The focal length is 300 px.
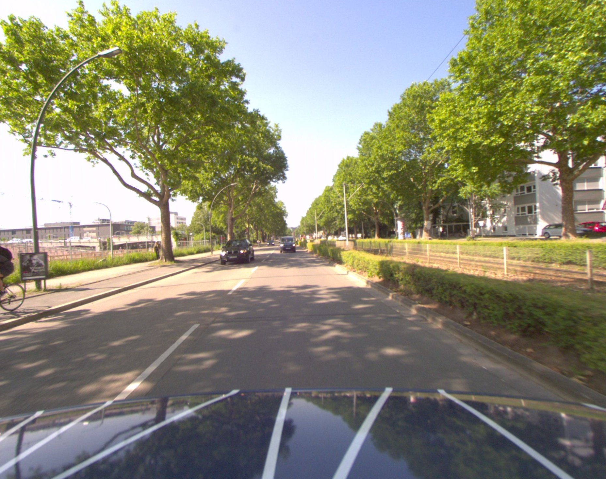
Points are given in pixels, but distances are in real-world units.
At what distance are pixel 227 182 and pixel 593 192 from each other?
48.8m

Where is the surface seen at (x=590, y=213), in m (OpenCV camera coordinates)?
(37.08, -3.36, 40.56)

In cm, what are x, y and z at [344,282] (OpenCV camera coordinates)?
(145, 158, 1094)

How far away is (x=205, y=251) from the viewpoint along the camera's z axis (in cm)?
4219

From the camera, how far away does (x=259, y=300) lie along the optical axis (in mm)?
8091

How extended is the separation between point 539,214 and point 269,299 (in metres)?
45.5

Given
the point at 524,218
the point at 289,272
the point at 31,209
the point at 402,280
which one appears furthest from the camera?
the point at 524,218

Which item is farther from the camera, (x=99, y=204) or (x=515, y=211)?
(x=515, y=211)

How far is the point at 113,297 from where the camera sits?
995 cm

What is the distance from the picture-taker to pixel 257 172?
37.6 m

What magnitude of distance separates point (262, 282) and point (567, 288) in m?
8.97

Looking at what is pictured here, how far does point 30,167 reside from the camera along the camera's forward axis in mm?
9734

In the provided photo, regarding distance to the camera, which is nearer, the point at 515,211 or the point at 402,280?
the point at 402,280

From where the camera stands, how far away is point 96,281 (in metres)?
13.1

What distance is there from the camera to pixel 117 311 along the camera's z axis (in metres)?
7.76

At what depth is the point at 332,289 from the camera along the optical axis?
9.50 metres

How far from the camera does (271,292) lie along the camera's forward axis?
9.27 meters

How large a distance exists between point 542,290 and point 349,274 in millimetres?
6091

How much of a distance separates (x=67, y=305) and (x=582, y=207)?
54315 mm

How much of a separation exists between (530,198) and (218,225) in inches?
2554

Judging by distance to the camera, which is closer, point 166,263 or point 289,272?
point 289,272

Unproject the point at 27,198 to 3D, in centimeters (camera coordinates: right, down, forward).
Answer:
(-935, -138, 959)

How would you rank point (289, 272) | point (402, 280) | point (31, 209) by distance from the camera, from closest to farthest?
point (402, 280) < point (31, 209) < point (289, 272)
